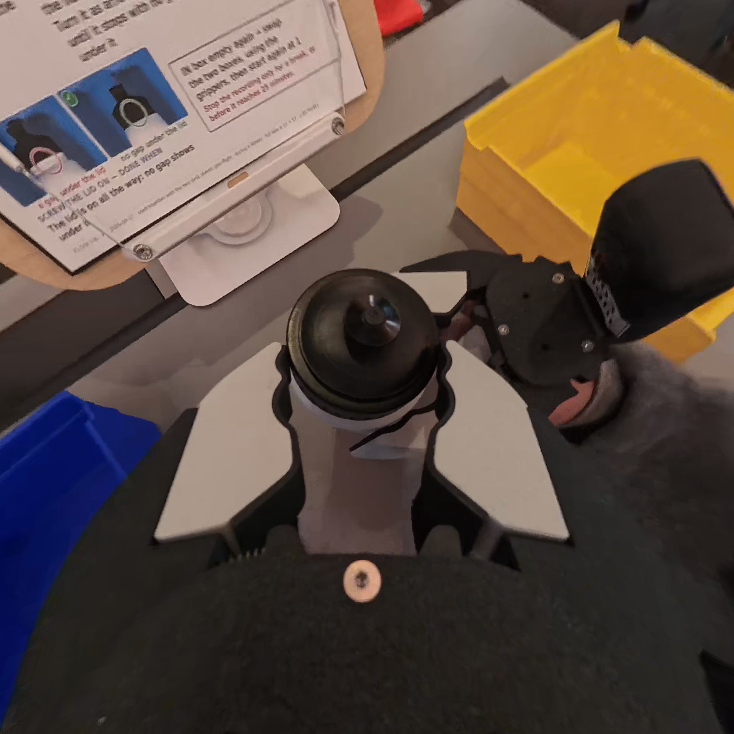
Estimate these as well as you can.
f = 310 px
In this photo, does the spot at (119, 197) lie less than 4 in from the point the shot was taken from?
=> no
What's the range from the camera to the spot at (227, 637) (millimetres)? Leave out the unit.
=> 43
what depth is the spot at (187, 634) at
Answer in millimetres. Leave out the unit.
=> 43
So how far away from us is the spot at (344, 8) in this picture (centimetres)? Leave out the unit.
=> 23.9
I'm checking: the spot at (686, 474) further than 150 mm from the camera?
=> yes
